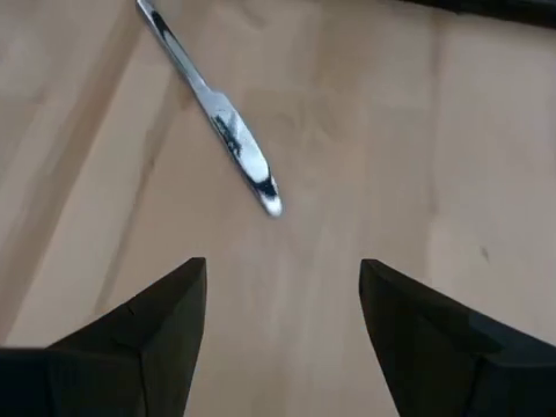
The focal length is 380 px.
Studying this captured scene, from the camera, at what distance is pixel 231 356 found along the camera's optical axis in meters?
0.208

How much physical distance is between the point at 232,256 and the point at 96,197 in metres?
0.097

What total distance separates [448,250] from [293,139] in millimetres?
129

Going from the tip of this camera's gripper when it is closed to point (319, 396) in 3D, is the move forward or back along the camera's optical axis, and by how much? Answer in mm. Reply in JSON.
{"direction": "forward", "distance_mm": 96}

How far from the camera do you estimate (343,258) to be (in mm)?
241

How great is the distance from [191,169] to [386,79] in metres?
0.175

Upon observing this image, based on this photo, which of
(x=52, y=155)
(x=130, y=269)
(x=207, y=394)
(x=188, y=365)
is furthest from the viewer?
(x=52, y=155)

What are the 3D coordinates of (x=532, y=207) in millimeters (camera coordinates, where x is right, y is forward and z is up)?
(177, 275, 0)

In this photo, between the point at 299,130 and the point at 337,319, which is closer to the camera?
the point at 337,319

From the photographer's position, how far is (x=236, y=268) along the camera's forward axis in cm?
22.9

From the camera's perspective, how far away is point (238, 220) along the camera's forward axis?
0.242 meters

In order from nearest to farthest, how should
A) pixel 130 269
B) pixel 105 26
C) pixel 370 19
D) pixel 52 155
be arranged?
pixel 130 269 → pixel 52 155 → pixel 105 26 → pixel 370 19

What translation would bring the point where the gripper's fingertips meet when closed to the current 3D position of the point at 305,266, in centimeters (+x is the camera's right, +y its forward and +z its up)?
(1.5, 12.6, -1.7)

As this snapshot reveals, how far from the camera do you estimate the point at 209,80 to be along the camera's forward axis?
0.288 m

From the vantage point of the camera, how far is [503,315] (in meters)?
0.239

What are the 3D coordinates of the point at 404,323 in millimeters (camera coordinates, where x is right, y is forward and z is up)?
(28, 84, -25)

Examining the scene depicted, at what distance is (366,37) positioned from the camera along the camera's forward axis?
32.8 cm

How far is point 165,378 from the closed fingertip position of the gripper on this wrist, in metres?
0.048

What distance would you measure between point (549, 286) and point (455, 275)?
0.061 m

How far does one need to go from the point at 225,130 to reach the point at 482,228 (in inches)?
7.44

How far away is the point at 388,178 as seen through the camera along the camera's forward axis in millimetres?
270

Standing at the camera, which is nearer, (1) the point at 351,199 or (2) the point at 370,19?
(1) the point at 351,199

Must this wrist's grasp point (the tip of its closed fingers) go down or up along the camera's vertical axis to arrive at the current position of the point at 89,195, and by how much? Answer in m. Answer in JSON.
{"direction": "up", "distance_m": 0.028}

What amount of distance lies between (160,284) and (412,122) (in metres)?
0.261

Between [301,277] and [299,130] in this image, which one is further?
[299,130]

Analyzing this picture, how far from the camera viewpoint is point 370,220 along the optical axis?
25.5 centimetres

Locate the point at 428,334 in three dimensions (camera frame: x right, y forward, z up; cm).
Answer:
(2.9, 7.5, -2.5)
